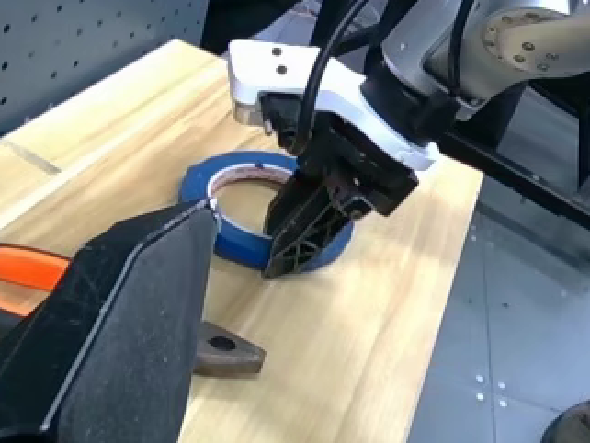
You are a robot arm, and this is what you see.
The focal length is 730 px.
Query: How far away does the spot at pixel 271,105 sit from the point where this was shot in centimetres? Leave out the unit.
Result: 35.5
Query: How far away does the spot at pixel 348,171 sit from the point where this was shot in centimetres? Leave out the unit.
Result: 37.5
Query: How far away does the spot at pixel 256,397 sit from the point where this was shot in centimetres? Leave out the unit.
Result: 35.0
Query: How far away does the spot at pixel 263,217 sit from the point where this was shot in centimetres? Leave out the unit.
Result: 46.5
